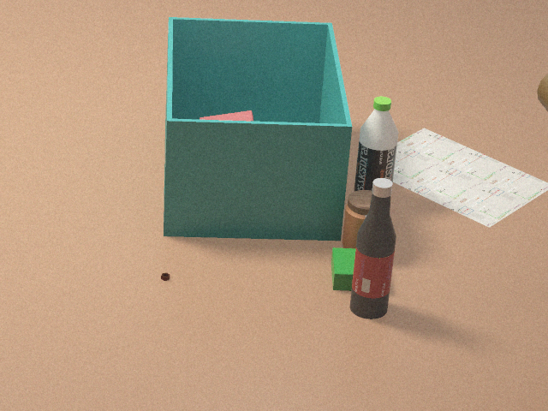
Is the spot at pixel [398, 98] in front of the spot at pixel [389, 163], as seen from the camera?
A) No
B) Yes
A)
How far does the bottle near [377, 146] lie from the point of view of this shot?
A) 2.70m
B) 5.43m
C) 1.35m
A)
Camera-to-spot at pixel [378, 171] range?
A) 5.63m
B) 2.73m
B)
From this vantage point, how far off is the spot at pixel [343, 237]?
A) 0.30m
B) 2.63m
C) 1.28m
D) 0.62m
B)
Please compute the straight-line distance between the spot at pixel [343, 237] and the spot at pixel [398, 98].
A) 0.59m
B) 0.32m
A)
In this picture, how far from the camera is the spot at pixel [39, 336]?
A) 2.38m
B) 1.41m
A)
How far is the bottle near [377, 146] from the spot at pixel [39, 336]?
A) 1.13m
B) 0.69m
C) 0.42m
B)
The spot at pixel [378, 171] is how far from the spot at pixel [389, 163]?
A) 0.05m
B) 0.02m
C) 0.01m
B)
